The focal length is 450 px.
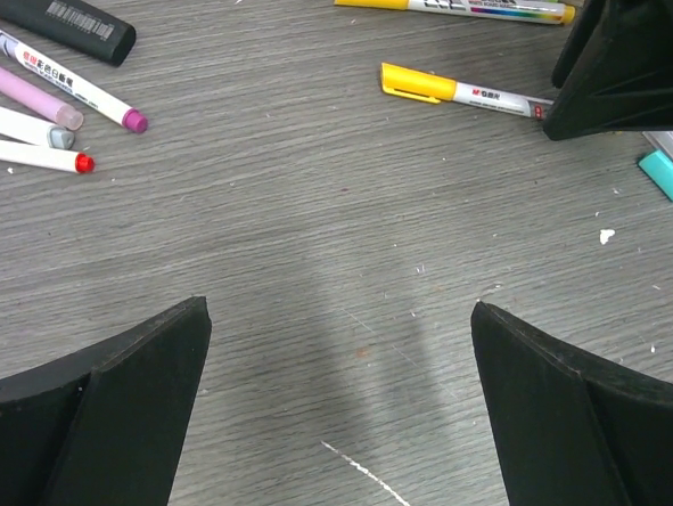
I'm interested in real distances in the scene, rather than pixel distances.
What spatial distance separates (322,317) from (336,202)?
0.06m

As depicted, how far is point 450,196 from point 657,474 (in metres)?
0.18

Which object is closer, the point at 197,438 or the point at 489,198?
the point at 197,438

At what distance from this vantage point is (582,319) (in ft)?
0.74

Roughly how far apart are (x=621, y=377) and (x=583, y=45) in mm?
194

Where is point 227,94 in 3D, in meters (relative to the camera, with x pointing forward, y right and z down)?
(0.240, -0.058, -0.085)

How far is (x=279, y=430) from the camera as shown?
202mm

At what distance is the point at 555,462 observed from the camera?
90mm

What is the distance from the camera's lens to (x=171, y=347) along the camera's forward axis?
0.382 feet

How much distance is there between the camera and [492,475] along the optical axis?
0.20 m

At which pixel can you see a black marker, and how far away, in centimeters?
[62,18], 22.8 centimeters

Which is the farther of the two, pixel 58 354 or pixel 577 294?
pixel 577 294

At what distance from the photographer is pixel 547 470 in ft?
0.31

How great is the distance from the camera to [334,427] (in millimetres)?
204

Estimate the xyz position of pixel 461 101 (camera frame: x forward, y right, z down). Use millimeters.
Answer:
(246, 69, -83)

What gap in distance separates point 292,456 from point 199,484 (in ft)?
0.14

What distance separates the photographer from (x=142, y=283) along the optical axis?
0.21 meters

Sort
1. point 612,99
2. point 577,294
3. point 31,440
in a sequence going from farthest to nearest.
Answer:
1. point 577,294
2. point 612,99
3. point 31,440
